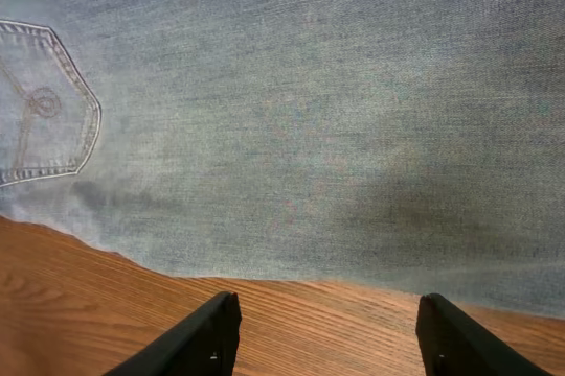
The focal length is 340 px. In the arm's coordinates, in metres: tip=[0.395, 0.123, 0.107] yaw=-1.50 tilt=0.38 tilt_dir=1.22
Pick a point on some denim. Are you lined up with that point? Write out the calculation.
Denim: pixel (404, 145)
Going straight down, the gripper lands at: (396, 195)
Offset right in the picture ≈ 0.003 m
Offset up in the picture ≈ 0.030 m
Picture right, in the arm's axes = (cos(yaw), sin(yaw)) = (cos(-1.50), sin(-1.50)) = (0.071, -0.997)
Picture up, in the arm's axes = (-sin(yaw), cos(yaw)) = (0.997, 0.071)
Move = offset right × picture right + offset up × picture up = 0.003 × (0.071, -0.997) + 0.030 × (0.997, 0.071) = (0.030, -0.001) m
Goal = tip + move = (0.395, 0.123) + (0.030, -0.001) = (0.425, 0.122) m
Length of the move = √(0.030² + (-0.001)²) = 0.030 m
Lined up (within 0.02 m)? 0.030 ≥ 0.02, so no
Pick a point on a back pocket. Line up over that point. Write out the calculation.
Back pocket: pixel (48, 109)
Going straight down, the gripper lands at: (396, 195)
Offset right in the picture ≈ -0.295 m
Offset up in the picture ≈ 0.045 m
Picture right, in the arm's axes = (cos(yaw), sin(yaw)) = (cos(-1.50), sin(-1.50)) = (0.071, -0.997)
Picture up, in the arm's axes = (-sin(yaw), cos(yaw)) = (0.997, 0.071)
Move = offset right × picture right + offset up × picture up = -0.295 × (0.071, -0.997) + 0.045 × (0.997, 0.071) = (0.024, 0.297) m
Goal = tip + move = (0.395, 0.123) + (0.024, 0.297) = (0.419, 0.420) m
Length of the move = √(0.024² + 0.297²) = 0.298 m
Lined up to begin with (within 0.02 m)? 0.298 ≥ 0.02, so no
